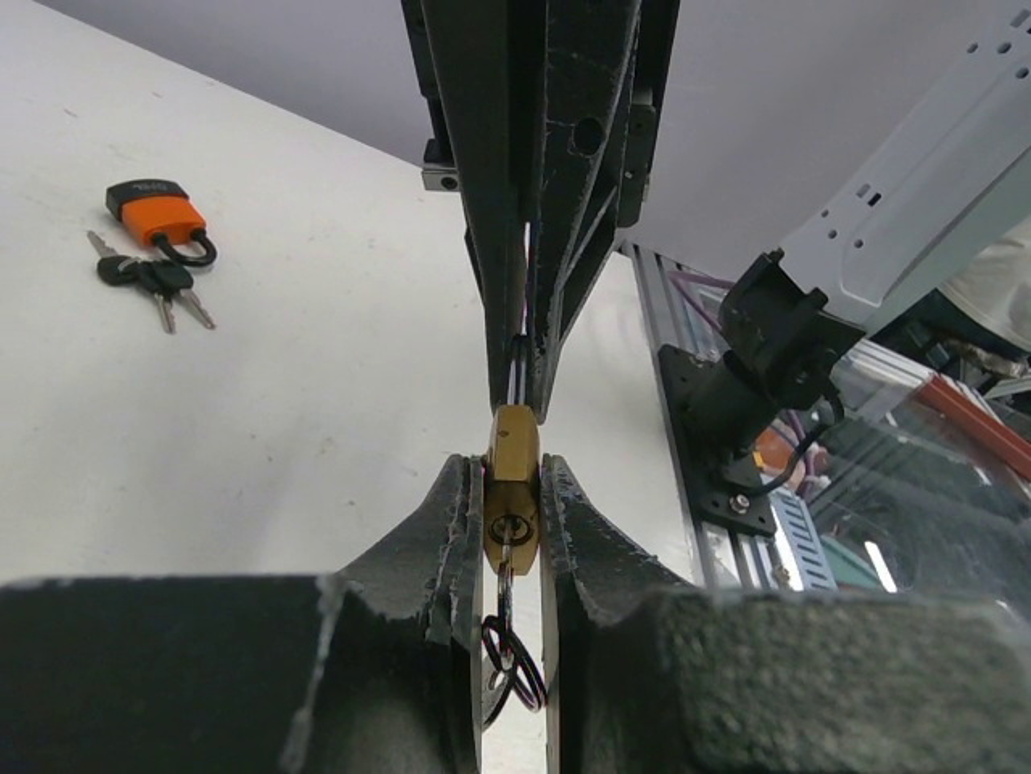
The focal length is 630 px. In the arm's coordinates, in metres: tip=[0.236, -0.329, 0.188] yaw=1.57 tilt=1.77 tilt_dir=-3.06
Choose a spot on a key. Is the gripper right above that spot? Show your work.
Key: at (178, 281)
Spot straight below the gripper: (516, 469)
Offset right in the picture: about -0.164 m
Offset up in the picture: about 0.224 m
Picture right, in the arm's axes = (cos(yaw), sin(yaw)) = (cos(1.57), sin(1.57)) = (0.001, 1.000)
Picture up, in the arm's axes = (-sin(yaw), cos(yaw)) = (-1.000, 0.001)
Move = offset right * picture right + offset up * picture up = -0.164 * (0.001, 1.000) + 0.224 * (-1.000, 0.001) = (-0.224, -0.164) m
New position = tip + move = (0.236, -0.329) + (-0.224, -0.164) = (0.012, -0.493) m
Distance to move = sqrt((-0.224)^2 + (-0.164)^2) = 0.278 m
Lined up (within 0.02 m)? 0.278 >= 0.02, so no
